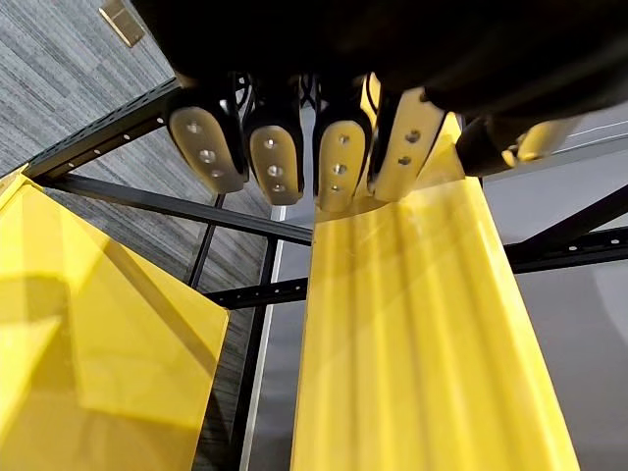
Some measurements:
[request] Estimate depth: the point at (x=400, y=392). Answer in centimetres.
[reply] It's 8.1 centimetres away.
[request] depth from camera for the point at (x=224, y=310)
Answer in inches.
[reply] It's roughly 26.6 inches from the lens.
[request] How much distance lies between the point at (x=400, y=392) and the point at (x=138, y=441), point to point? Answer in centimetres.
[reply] About 54.4 centimetres, straight-line.
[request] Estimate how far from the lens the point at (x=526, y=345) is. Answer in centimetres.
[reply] Depth: 7.6 centimetres.
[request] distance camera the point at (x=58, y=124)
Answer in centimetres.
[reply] It's about 65.1 centimetres away.
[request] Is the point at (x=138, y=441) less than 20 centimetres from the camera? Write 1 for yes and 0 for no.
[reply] 0
